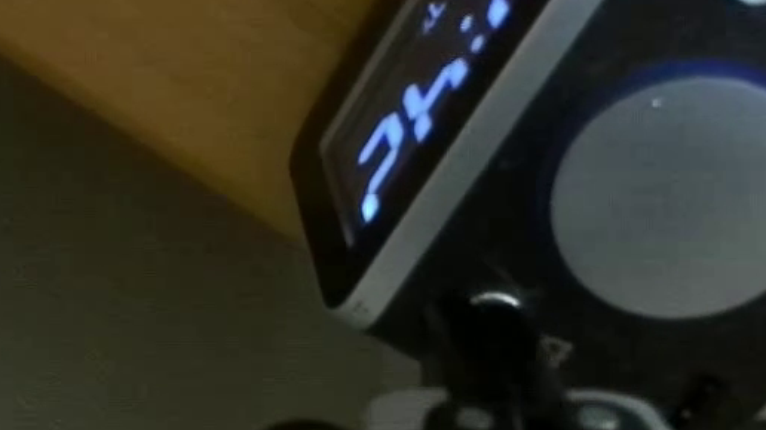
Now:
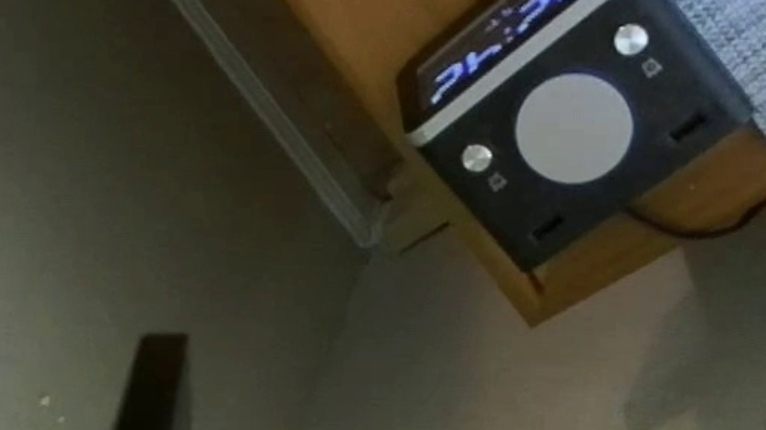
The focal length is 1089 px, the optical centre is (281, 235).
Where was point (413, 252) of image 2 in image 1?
hidden
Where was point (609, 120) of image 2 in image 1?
out of view
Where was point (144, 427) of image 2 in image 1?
on the gripper
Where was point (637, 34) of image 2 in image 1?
out of view
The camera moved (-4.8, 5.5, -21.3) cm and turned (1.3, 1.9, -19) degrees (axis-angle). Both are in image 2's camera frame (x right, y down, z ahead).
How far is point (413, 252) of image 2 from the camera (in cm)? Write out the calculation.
Match in image 1: hidden, so can't triangulate
Depth by eye ≈ 87.2 cm
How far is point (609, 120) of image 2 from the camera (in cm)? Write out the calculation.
Match in image 1: out of view, so can't triangulate
Depth by eye ≈ 37.2 cm
